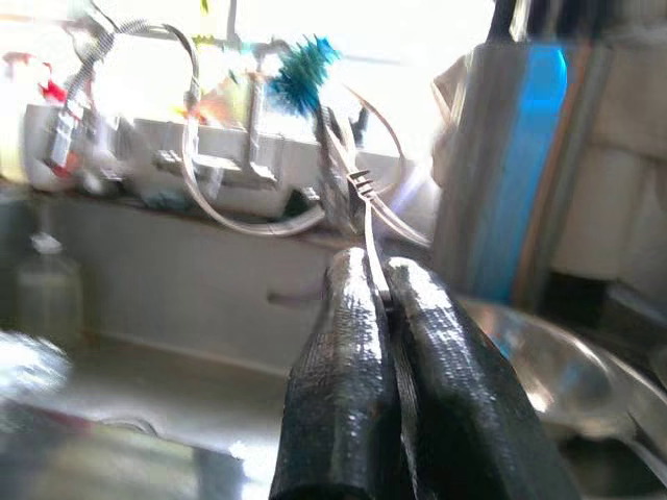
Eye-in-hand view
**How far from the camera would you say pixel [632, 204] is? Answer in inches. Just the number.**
17.3

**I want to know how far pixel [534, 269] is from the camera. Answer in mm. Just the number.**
357

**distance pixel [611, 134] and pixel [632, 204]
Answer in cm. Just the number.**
8.2

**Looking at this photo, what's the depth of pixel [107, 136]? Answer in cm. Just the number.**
66.2

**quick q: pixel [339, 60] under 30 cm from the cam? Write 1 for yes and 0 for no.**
0

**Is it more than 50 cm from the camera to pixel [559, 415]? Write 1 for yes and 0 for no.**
0

